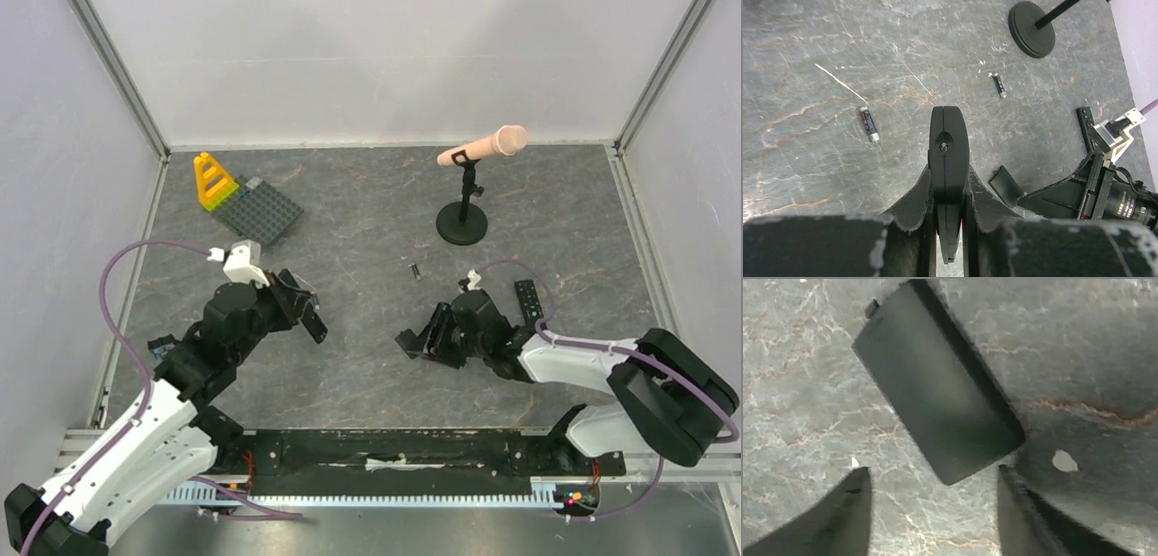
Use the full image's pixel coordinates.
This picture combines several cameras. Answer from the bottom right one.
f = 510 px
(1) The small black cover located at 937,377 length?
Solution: 58 millimetres or so.
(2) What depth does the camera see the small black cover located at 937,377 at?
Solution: Maybe 148 millimetres.
